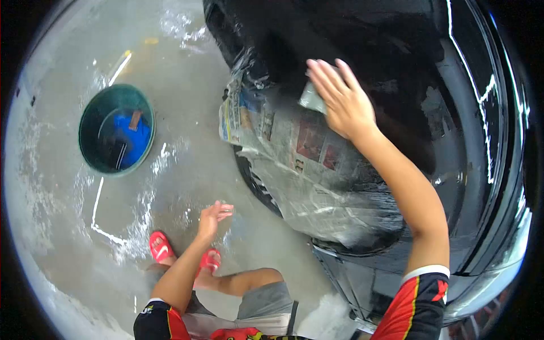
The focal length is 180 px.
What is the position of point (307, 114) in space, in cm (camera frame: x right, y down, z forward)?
(9.6, -14.2, 44.5)

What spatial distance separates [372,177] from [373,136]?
17.7 cm

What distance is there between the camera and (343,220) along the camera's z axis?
0.573 meters

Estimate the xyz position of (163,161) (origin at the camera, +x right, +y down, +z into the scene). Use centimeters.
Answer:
(-49.5, -2.9, 69.1)

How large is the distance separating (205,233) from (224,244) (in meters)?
0.545

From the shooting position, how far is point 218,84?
87.2cm

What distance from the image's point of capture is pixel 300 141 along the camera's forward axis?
51.0cm

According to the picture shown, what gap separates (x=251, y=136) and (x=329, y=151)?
0.984ft

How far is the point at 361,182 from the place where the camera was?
0.430m

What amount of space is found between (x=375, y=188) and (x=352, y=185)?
0.069 meters

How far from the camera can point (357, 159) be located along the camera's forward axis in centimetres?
42.4

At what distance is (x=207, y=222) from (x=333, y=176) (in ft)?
1.212

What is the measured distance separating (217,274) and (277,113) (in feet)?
2.852

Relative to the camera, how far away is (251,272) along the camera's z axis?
0.589 m

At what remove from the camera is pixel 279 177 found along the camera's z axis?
684 mm

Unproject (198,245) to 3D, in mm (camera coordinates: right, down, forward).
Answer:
(-169, 181, 353)

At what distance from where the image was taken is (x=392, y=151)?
0.247m

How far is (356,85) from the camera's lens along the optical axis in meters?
0.268
